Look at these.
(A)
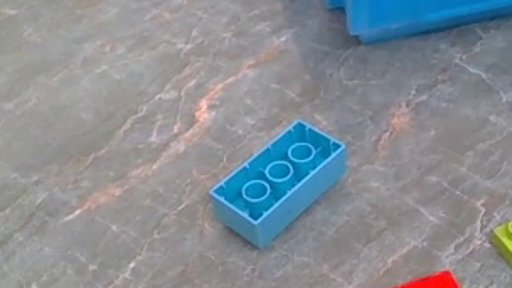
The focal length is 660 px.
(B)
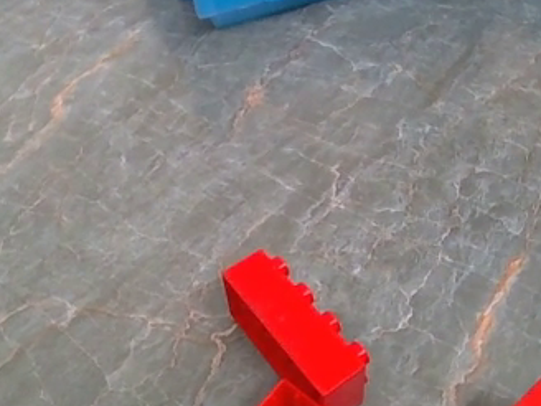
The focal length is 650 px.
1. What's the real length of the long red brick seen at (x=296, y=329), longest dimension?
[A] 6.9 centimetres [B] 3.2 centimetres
A
